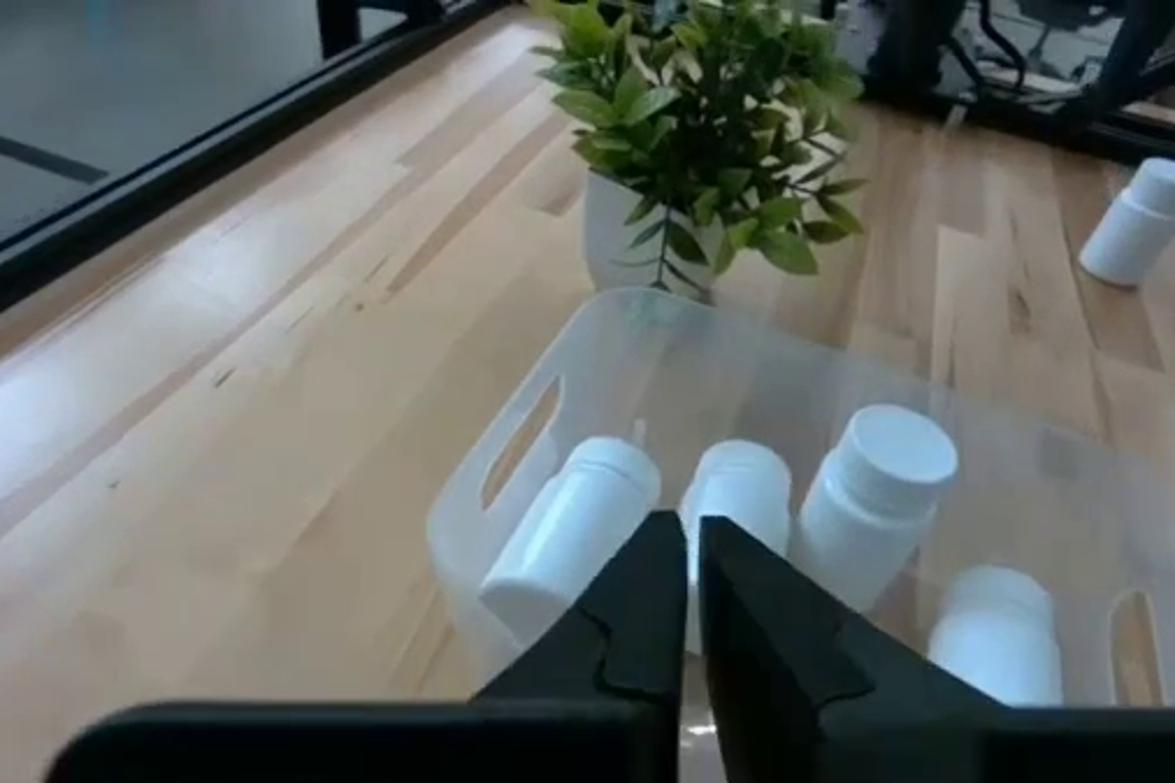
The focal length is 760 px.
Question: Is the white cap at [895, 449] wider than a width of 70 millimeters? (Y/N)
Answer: N

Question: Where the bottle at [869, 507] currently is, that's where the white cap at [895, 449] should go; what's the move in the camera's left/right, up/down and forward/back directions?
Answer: 8 millimeters to the left, 19 millimeters down, 2 millimeters forward

